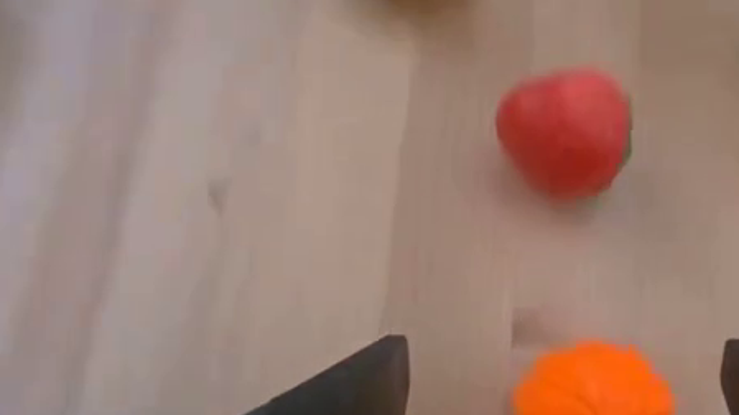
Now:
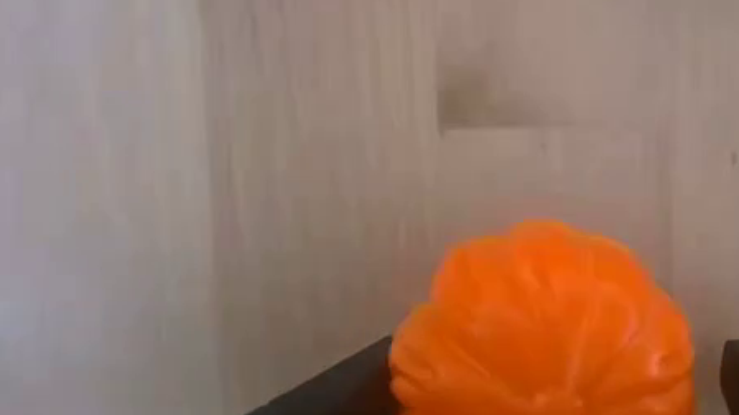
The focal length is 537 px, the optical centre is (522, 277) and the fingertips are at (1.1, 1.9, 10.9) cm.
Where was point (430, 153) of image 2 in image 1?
[506, 356]
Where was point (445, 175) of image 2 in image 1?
[513, 370]
